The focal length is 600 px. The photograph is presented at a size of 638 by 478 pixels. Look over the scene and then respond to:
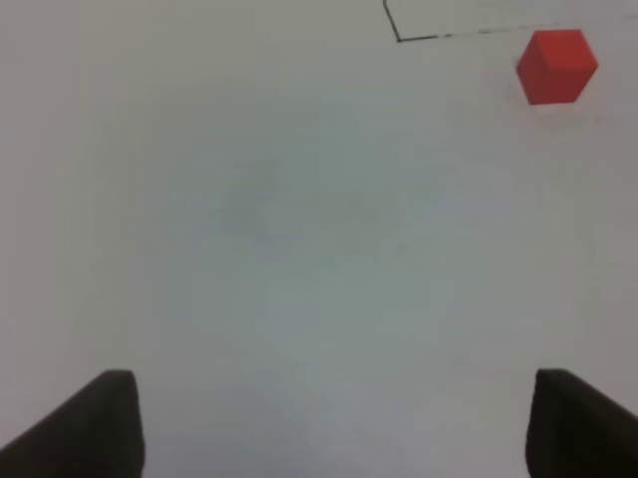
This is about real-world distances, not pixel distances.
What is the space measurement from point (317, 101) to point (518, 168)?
15.9cm

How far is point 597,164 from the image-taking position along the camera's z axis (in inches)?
17.74

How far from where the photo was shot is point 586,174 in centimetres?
44.5

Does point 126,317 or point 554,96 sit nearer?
point 126,317

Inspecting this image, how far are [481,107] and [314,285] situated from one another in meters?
0.20

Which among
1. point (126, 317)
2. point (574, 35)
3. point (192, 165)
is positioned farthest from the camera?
point (574, 35)

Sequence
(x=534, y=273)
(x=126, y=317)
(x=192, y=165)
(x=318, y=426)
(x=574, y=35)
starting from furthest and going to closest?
(x=574, y=35) → (x=192, y=165) → (x=534, y=273) → (x=126, y=317) → (x=318, y=426)

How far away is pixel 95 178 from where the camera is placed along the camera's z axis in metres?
0.42

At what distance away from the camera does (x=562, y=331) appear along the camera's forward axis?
0.38 meters

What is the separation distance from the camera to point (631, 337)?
38.3 cm

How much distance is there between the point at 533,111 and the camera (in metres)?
0.47

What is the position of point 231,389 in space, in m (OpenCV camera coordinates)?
(-0.050, 0.090, 0.355)

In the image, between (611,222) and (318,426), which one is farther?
(611,222)

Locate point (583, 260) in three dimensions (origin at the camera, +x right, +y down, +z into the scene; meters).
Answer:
(0.178, 0.016, 0.410)

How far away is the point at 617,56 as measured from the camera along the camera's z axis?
508mm

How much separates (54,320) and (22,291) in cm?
3.0

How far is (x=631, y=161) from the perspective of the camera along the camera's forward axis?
0.45 m

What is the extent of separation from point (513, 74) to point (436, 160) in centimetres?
11.4

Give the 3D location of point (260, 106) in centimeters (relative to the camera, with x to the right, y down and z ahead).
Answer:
(-4.4, -10.0, 46.5)

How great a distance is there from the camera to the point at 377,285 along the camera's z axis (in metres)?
0.39

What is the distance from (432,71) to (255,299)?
242 mm

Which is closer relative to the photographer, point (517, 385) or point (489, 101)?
point (517, 385)

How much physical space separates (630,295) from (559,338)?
0.06 meters
